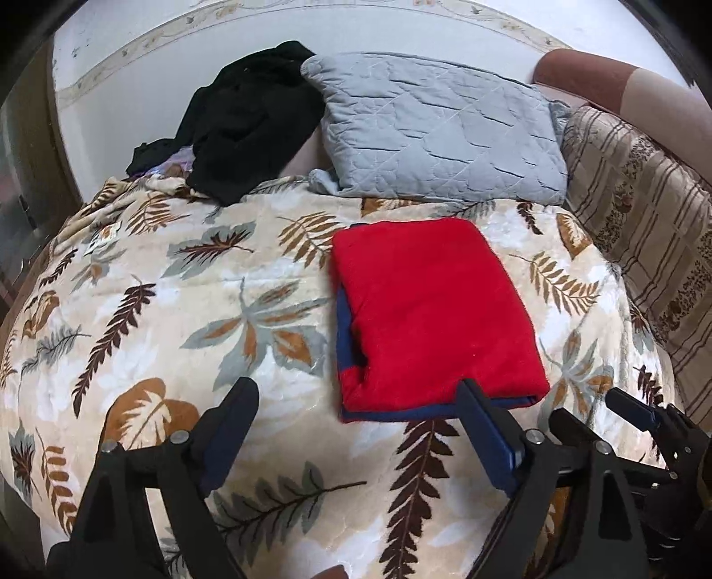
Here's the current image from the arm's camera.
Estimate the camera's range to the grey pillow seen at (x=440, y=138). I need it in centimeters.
42.1 cm

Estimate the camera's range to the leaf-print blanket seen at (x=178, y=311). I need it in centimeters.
29.2 cm

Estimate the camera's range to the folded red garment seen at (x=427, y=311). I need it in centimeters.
25.5 cm

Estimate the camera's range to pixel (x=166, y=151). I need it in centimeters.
61.1 cm

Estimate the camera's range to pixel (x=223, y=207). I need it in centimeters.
47.0 cm

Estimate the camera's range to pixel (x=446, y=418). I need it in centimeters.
22.4 cm

